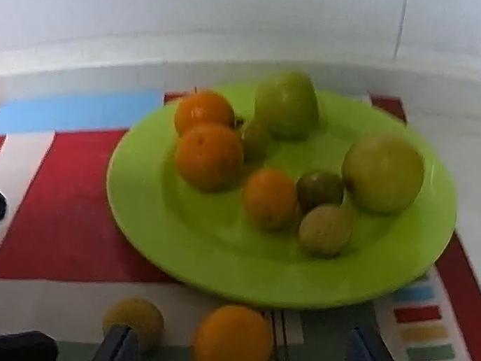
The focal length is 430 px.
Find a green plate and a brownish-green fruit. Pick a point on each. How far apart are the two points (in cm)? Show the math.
Green plate: pixel (194, 234), depth ≈ 23.5 cm
Brownish-green fruit: pixel (384, 168), depth ≈ 23.0 cm
Gap across the image ≈ 11.2 cm
Depth gap = 23.5 − 23.0 = 0.5 cm
Straight-line distance = √(gap across the image² + depth gap²) = √(11.2² + 0.5²) = 11.2 cm
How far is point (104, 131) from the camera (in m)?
0.329
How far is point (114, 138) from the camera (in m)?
0.321
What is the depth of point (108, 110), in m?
0.341
